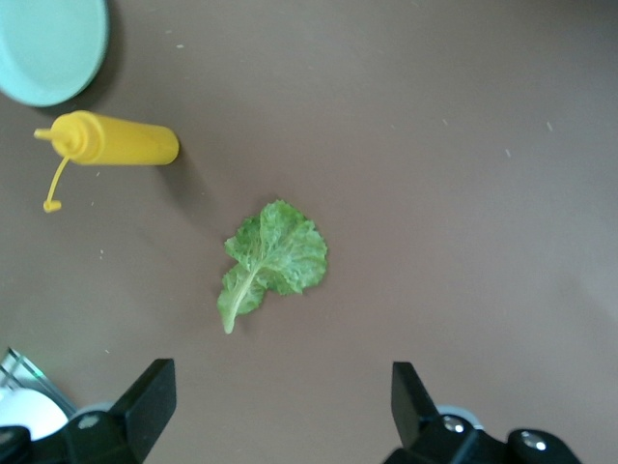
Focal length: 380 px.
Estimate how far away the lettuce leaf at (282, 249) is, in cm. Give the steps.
Actual span ≈ 13.5 cm
Opposite edges: (223, 283), (316, 231)
Span in pixels = sqrt((316 - 223)^2 + (283 - 231)^2) = 107 px
Distance = focal length * actual span / span in pixels = 380 * 13.5 / 107 = 47.9 cm
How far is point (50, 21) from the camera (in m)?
0.474
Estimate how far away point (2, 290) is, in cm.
57.6
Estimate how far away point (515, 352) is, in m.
0.424
